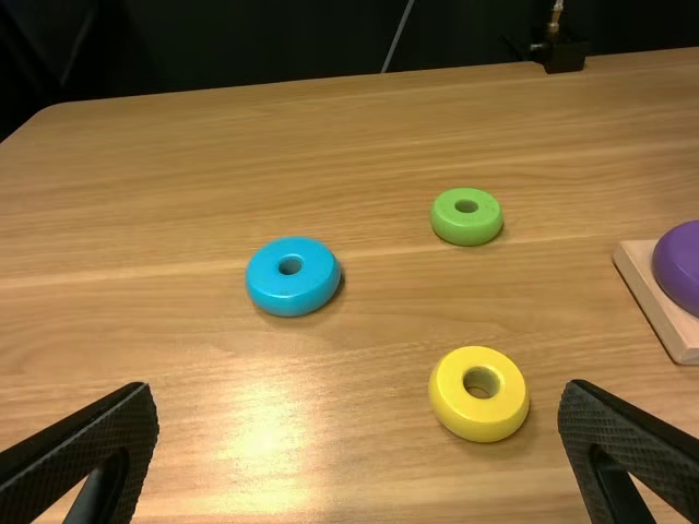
- Please report the distance between the lens and the spot at column 469, row 413. Give it in centimetres. Leave out the unit.
= 19.8
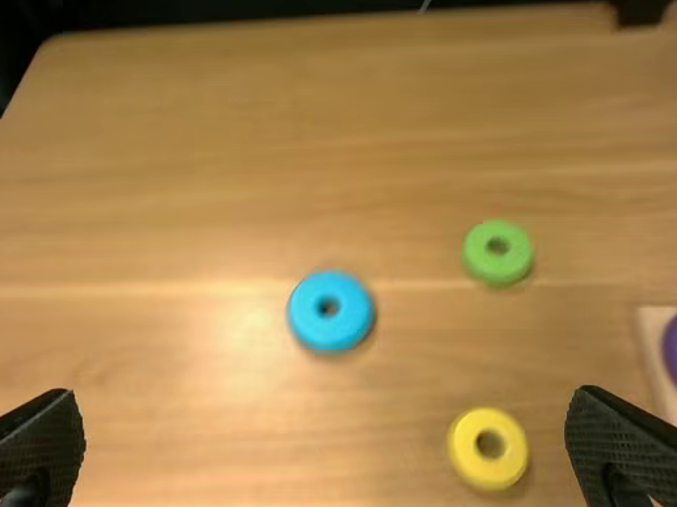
- Please report the distance between the lens and the spot at column 259, row 54. Give it in centimetres. Leave out the unit.
= 56.4
